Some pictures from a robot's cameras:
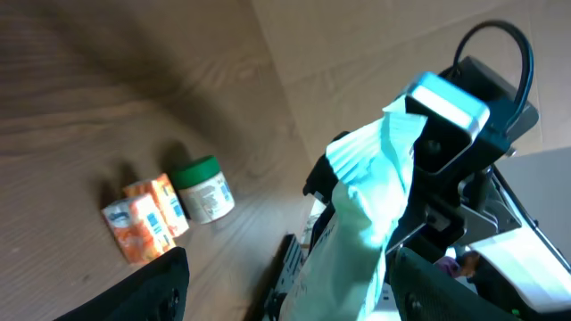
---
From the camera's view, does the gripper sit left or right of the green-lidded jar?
right
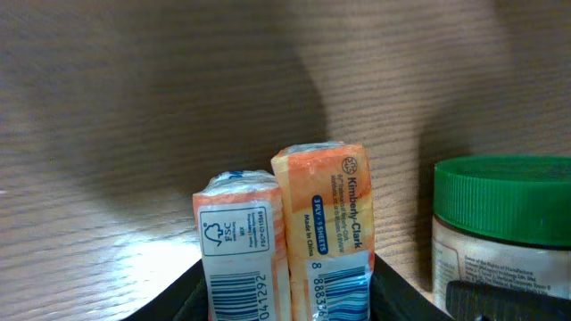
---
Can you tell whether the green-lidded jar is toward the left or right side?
right
